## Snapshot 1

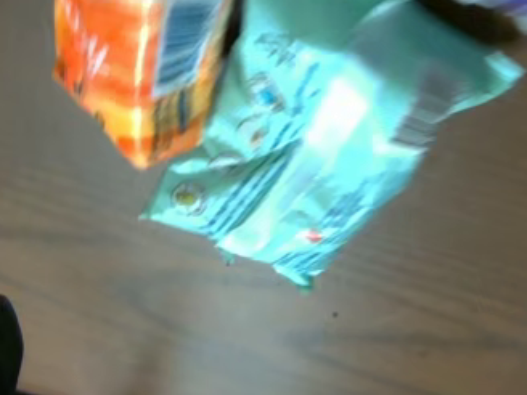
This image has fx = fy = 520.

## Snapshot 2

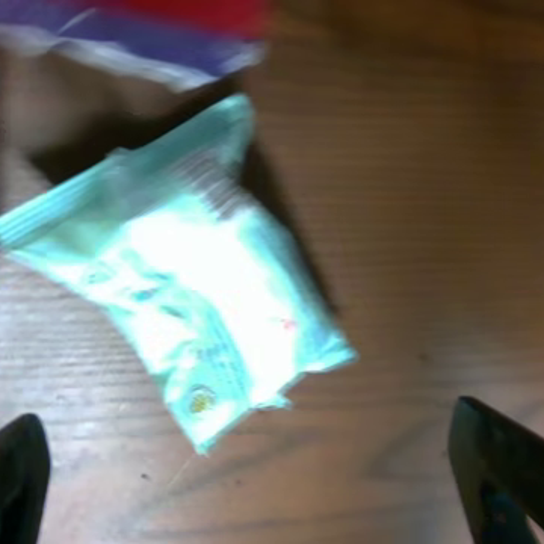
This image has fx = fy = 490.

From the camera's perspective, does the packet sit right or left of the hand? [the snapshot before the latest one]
Right.
